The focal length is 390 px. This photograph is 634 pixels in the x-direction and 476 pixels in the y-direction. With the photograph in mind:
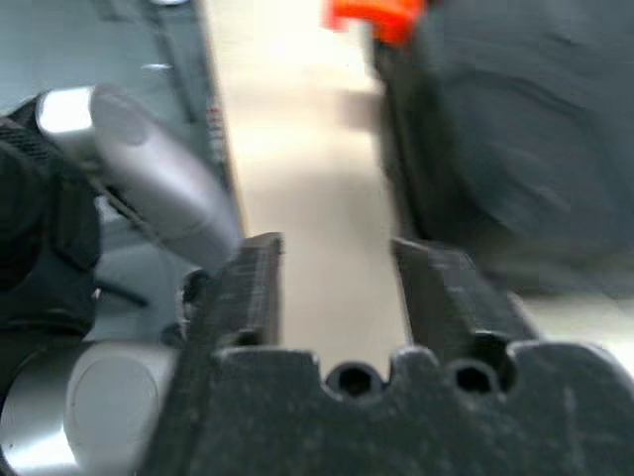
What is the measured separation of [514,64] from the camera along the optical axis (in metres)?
0.164

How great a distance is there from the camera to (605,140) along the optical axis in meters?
0.154

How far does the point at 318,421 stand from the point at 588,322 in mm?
169

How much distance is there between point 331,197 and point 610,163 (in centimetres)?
11.4

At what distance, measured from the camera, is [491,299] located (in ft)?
0.248

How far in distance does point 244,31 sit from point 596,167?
199mm

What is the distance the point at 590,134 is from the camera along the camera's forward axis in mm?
155

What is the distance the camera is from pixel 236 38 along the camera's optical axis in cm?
23.3

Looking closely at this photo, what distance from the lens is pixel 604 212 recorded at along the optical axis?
148 millimetres

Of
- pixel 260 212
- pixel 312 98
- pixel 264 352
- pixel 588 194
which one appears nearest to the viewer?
pixel 264 352

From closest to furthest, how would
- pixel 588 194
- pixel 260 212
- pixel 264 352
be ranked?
pixel 264 352
pixel 588 194
pixel 260 212

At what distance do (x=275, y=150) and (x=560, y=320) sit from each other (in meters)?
0.153

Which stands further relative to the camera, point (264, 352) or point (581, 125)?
point (581, 125)

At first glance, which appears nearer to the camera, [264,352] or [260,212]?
[264,352]

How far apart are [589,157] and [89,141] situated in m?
0.358

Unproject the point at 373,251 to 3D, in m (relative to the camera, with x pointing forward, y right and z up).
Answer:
(0.180, 0.028, -0.007)

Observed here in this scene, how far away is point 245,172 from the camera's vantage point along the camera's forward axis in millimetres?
192

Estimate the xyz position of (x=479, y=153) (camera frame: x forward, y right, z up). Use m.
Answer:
(0.154, 0.066, 0.032)

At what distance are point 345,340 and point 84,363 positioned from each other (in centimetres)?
21.3

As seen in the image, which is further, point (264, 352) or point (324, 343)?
point (324, 343)

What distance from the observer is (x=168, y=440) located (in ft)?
0.181

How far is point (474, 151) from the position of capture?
15.5cm

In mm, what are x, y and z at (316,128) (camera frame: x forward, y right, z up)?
(209, 2, 57)
